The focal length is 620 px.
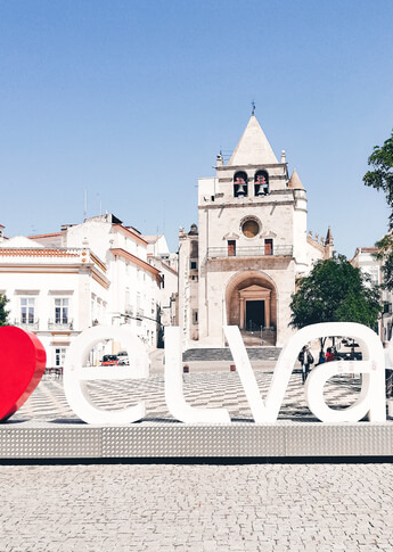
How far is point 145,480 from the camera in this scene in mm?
8470

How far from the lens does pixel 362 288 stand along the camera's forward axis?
47.1m

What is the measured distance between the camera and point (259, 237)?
202 ft

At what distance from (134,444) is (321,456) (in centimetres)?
301

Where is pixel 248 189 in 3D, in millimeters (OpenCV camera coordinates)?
(5287, -8620, 63434)

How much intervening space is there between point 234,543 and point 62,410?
11.5 metres

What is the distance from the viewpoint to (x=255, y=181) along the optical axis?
6361 cm

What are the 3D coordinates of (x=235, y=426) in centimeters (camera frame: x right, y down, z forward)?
(61, 237, 966)

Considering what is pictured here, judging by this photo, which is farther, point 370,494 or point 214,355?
point 214,355

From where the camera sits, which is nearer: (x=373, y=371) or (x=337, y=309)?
(x=373, y=371)

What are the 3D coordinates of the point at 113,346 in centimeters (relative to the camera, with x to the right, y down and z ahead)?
(-735, 628, 5506)

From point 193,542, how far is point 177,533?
33 centimetres

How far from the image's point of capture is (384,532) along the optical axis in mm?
5929

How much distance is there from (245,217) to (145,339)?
16513 mm

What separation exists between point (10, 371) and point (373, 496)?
6.51 m

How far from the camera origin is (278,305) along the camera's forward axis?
5857 cm

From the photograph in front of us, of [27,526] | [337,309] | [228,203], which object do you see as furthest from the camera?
[228,203]

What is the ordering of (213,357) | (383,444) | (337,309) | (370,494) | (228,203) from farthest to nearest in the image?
(228,203)
(213,357)
(337,309)
(383,444)
(370,494)

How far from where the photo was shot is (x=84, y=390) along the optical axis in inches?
416

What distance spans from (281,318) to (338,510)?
2021 inches

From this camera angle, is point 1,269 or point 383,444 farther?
point 1,269

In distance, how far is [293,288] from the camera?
58.9 m

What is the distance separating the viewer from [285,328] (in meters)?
57.1
